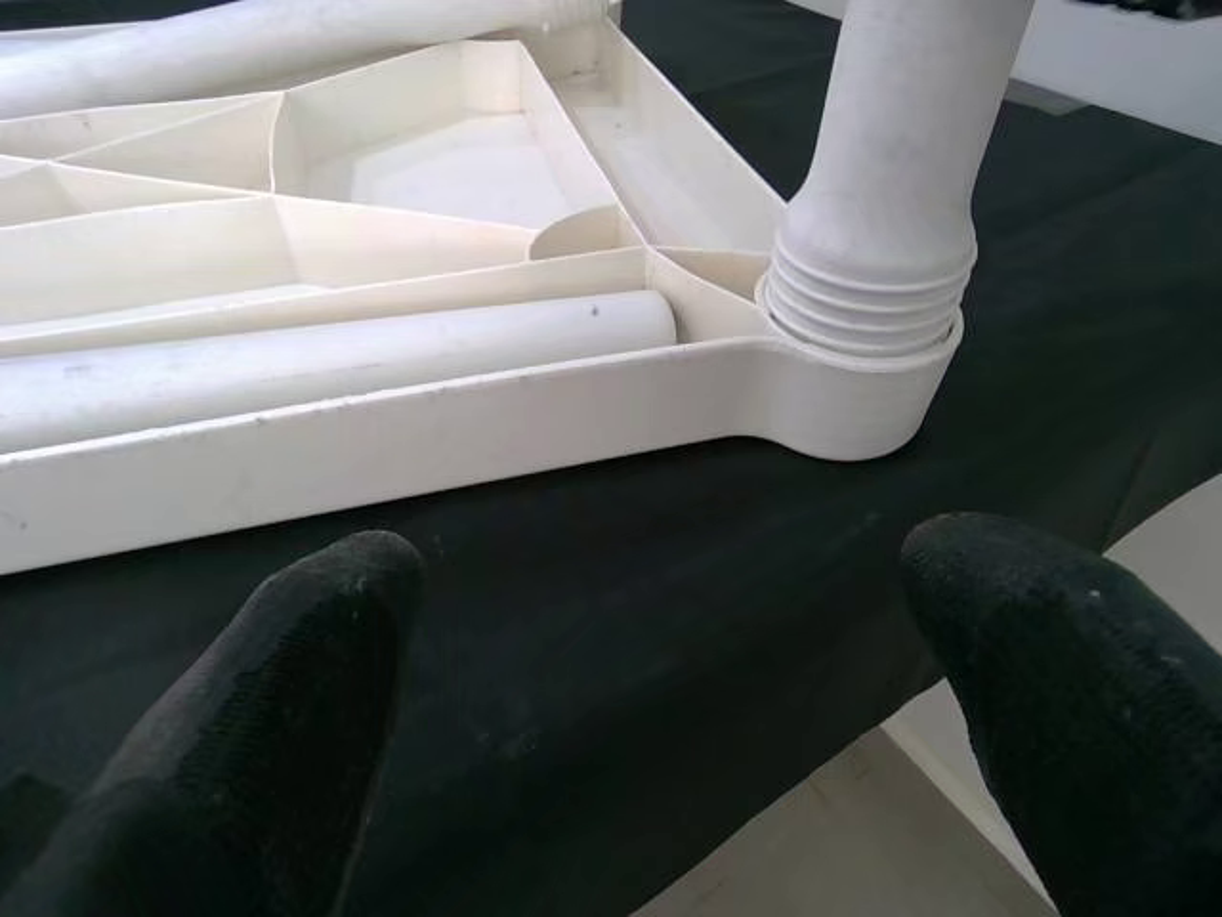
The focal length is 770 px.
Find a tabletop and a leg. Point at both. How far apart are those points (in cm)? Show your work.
Tabletop: at (478, 402), depth ≈ 17.3 cm
Leg: at (879, 247), depth ≈ 16.8 cm
Offset in the image plane ≈ 9.5 cm
Depth offset = 17.3 - 16.8 = 0.5 cm
Distance = sqrt(offset in the image plane^2 + depth offset^2) = sqrt(9.5^2 + 0.5^2) = 9.5 cm
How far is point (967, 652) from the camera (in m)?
0.081
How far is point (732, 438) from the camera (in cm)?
21.3
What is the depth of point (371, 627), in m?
0.081
